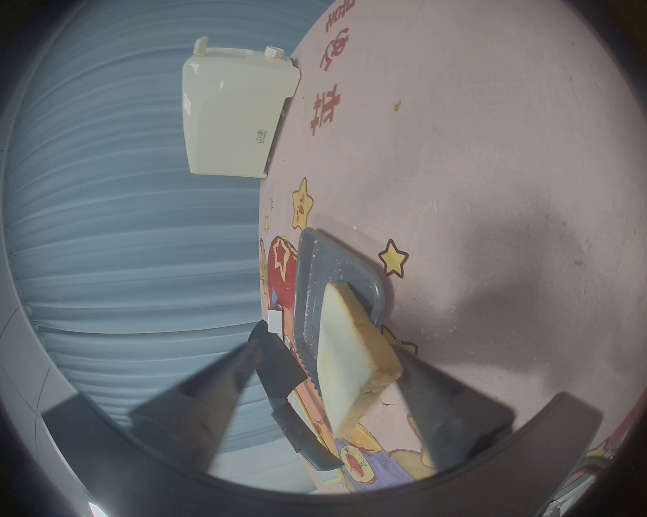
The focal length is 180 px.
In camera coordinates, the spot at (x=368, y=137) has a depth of 9 centimetres.
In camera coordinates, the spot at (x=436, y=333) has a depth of 7 centimetres.
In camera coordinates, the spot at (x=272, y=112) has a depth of 21 centimetres.
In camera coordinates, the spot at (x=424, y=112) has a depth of 6 centimetres.
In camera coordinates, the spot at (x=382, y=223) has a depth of 9 centimetres.
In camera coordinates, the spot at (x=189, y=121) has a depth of 18 centimetres.
